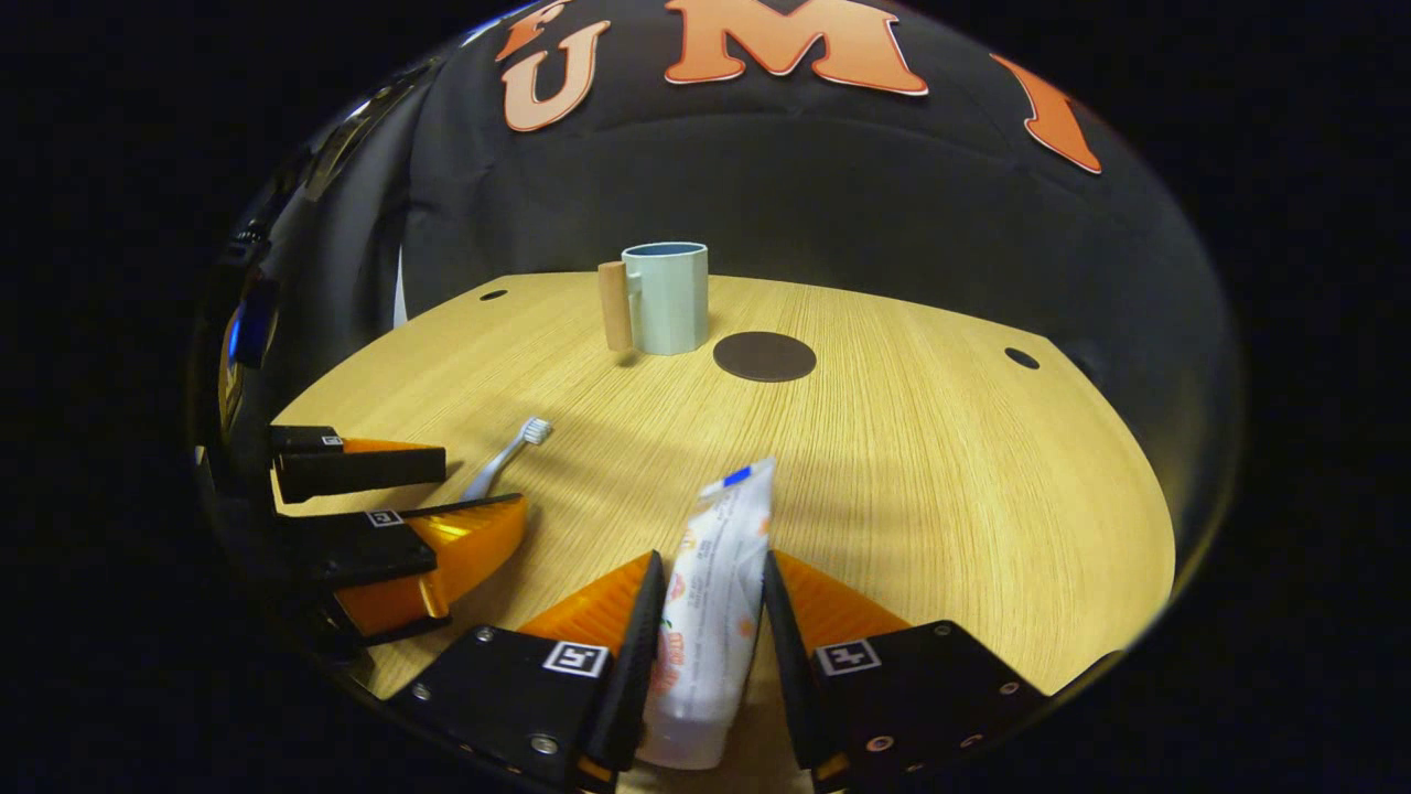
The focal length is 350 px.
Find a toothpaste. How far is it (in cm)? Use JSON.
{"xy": [712, 618], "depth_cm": 10.5}
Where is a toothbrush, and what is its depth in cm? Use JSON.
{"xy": [536, 432], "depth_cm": 22.6}
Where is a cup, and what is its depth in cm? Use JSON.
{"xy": [665, 296], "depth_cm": 28.2}
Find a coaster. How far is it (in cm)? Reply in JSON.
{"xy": [765, 356], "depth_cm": 31.8}
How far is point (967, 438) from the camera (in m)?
0.223
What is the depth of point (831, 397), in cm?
26.9
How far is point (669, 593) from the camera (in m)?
0.119
